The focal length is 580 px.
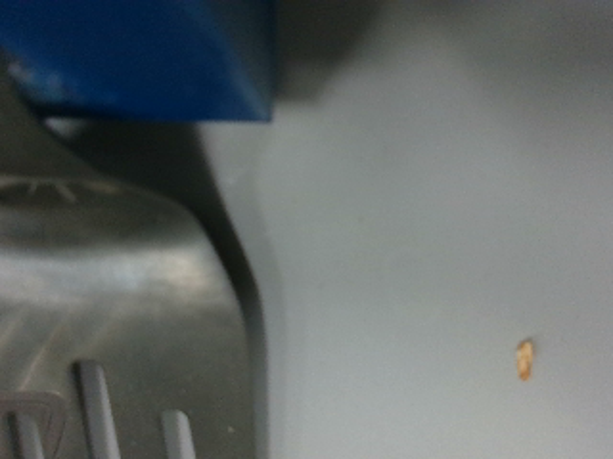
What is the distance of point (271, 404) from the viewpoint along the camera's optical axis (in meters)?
0.08

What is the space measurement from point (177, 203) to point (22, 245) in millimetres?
20

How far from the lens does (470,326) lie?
0.08 m

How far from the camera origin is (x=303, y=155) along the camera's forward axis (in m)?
0.07

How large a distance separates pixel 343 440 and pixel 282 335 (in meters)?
0.02

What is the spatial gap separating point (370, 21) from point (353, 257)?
28 mm

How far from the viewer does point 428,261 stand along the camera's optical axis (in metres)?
0.07

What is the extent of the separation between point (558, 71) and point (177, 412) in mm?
65

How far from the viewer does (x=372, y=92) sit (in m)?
0.07

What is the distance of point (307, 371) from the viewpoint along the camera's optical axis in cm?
8.0

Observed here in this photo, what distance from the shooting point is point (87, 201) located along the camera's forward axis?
71 mm

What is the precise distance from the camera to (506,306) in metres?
0.08

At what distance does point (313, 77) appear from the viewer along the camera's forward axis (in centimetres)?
6.7

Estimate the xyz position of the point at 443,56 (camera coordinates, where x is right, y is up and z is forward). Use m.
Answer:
(0.014, 0.019, 0.066)

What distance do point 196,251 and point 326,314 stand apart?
0.02 m

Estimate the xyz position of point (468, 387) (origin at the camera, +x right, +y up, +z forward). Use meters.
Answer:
(0.021, -0.022, 0.081)

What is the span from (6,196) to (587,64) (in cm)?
6.9

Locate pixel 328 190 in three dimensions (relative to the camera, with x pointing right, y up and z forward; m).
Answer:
(0.002, 0.004, 0.071)
